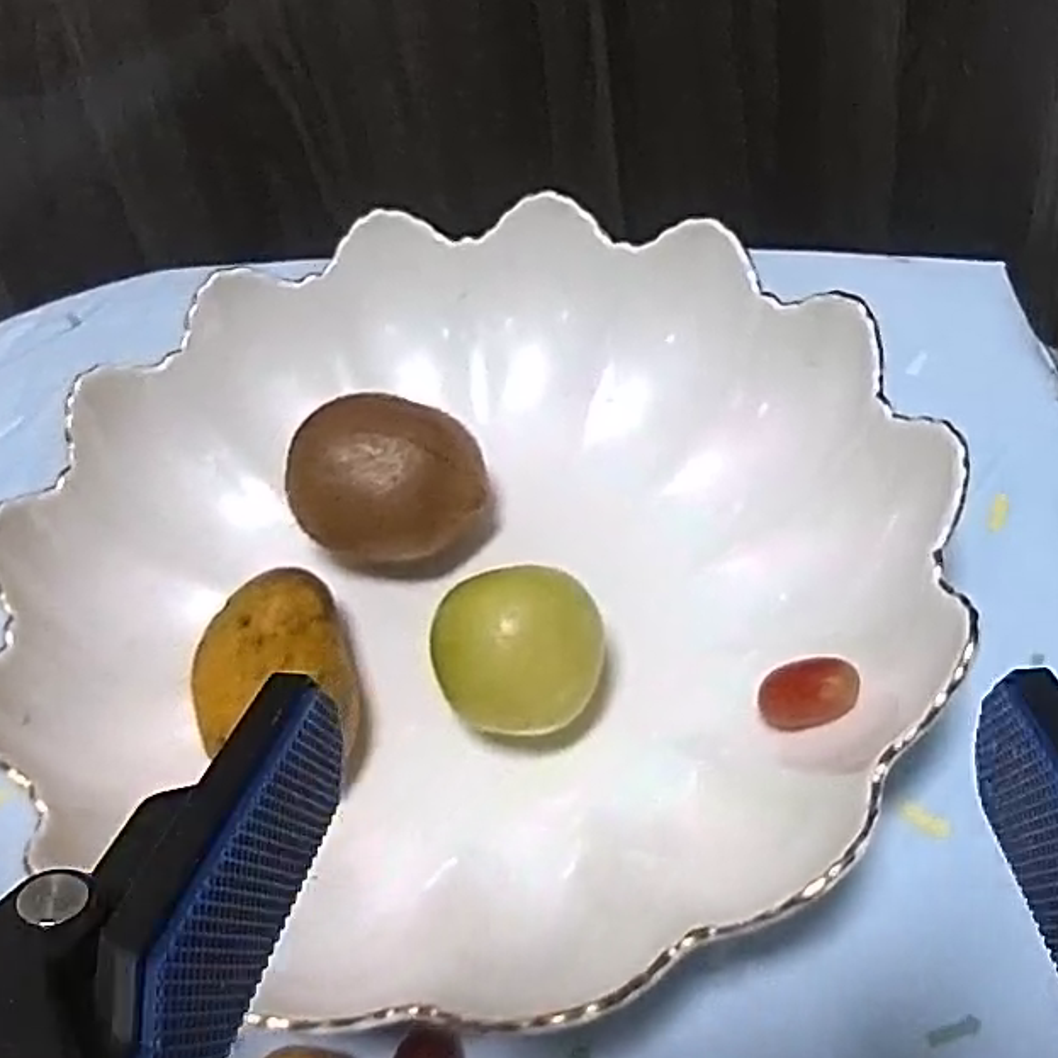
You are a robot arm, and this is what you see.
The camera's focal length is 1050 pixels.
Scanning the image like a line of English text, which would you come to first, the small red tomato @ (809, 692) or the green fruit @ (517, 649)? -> the green fruit
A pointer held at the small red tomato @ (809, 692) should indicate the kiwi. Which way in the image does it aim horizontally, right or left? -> left
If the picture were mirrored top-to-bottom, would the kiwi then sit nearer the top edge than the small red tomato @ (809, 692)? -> no
